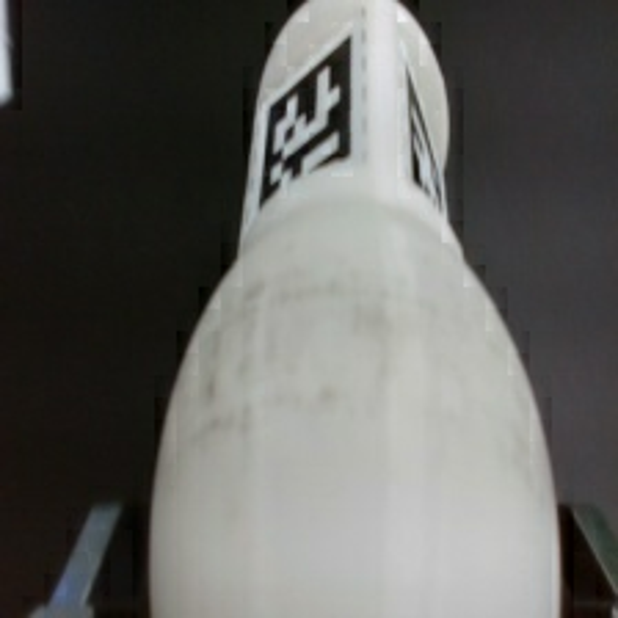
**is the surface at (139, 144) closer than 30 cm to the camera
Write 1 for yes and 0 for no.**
1

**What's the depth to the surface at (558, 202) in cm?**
14.8 cm.

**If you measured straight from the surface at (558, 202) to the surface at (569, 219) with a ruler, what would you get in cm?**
0.5 cm.

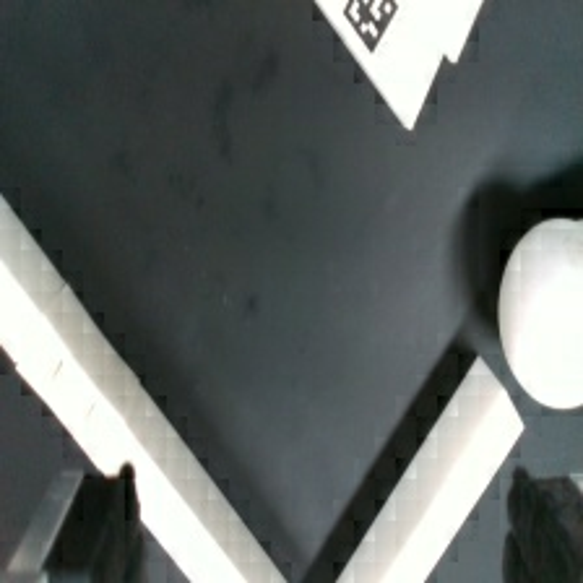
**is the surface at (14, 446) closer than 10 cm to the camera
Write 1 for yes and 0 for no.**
0

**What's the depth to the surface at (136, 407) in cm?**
23.4 cm.

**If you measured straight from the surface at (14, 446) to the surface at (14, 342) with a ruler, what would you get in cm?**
6.2 cm.

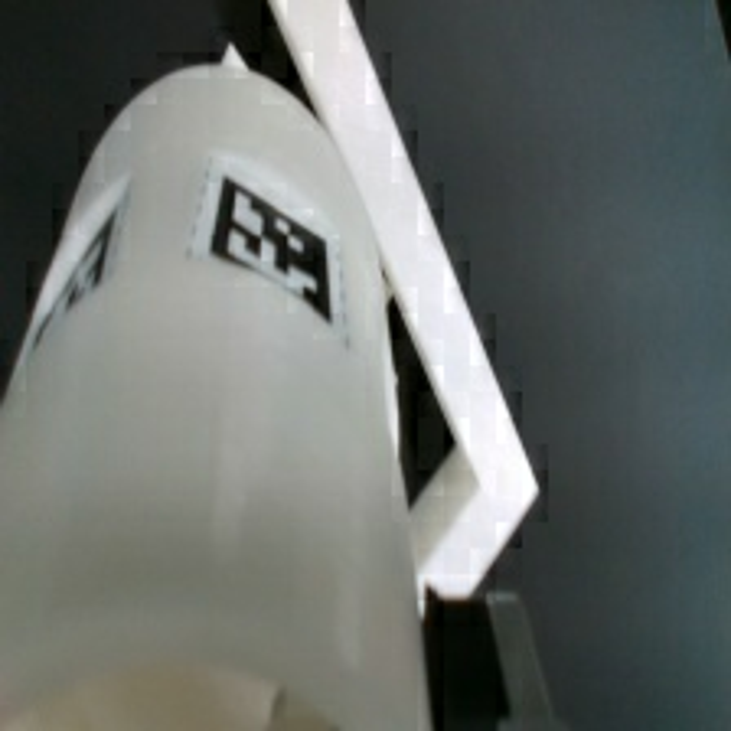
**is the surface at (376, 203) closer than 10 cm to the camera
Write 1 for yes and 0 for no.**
0

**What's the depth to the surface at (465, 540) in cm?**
22.1 cm.

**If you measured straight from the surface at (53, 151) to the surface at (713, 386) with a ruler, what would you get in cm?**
31.5 cm.

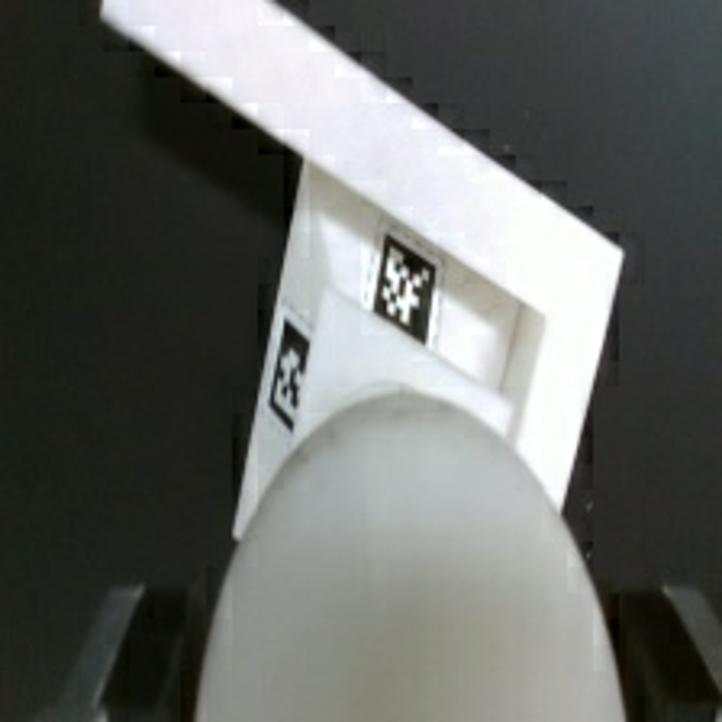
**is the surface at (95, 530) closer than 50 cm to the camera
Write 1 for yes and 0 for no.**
1

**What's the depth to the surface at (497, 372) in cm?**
19.0 cm.

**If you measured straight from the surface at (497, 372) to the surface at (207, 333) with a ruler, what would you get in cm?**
11.1 cm.

